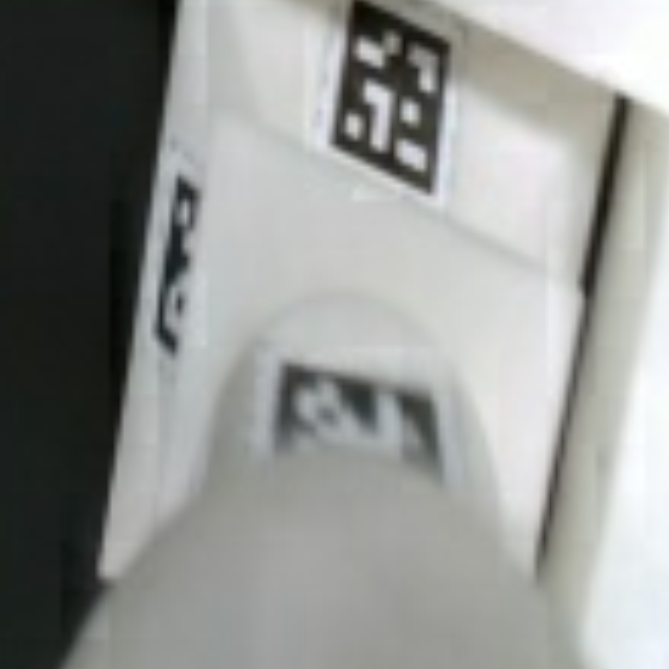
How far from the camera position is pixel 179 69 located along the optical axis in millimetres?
186

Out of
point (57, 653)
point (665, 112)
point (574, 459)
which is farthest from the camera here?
point (57, 653)

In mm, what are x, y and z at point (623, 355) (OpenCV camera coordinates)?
(53, 2, 180)

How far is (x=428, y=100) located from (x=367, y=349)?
55mm

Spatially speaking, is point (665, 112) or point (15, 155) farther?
point (15, 155)

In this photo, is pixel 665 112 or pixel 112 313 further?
pixel 112 313

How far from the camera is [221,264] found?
0.452 feet

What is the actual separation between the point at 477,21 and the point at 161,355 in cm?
7.3

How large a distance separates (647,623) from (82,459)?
0.383 ft

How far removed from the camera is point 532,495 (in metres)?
0.143

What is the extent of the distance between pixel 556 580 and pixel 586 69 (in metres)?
0.061

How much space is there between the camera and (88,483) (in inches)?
8.30

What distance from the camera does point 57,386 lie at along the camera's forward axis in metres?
0.208

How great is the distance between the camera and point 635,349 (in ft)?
0.575

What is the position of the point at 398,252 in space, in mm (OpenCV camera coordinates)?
(9, -7, 137)

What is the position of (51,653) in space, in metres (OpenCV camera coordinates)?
(-0.063, 0.040, 0.217)

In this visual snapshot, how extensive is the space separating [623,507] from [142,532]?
0.094 metres

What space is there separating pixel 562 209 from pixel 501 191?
0.012m

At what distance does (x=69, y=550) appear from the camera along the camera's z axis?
8.40 inches

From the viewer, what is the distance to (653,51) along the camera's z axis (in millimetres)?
165

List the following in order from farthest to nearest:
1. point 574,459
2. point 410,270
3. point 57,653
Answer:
point 57,653 → point 574,459 → point 410,270

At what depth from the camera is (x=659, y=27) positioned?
165 mm
